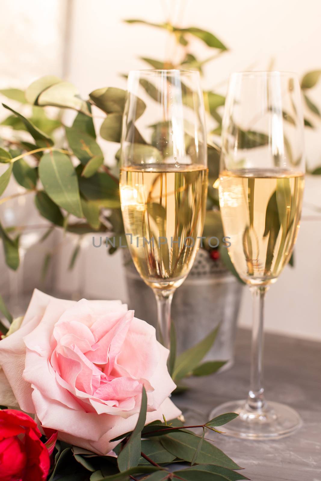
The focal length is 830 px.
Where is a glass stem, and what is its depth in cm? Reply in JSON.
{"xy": [257, 350], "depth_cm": 53.3}
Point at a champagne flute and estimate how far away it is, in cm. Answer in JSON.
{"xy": [263, 216], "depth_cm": 49.5}
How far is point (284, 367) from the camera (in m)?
0.615
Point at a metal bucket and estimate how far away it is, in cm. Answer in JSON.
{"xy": [195, 305], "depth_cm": 58.8}
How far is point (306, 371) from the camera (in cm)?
60.7
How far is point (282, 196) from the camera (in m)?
0.492
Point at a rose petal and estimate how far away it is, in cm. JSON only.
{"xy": [121, 428], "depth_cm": 42.3}
